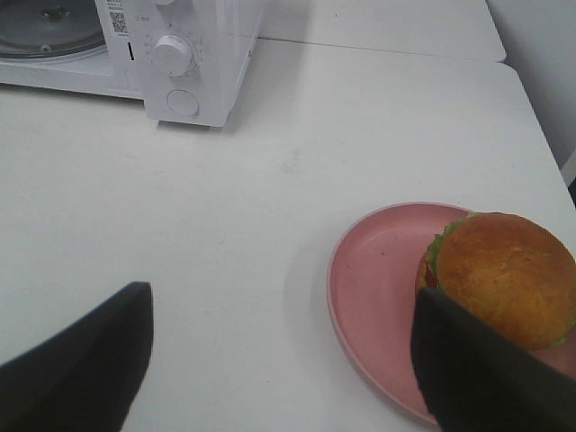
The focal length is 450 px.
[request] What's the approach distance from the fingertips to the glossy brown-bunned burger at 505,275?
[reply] 158 mm
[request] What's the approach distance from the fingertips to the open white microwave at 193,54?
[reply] 384 mm
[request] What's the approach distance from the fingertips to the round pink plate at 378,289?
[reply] 237 mm
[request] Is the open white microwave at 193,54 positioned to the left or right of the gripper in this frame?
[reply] left
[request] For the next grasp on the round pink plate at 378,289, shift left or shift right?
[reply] right
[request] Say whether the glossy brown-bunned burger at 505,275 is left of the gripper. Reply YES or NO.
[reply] NO
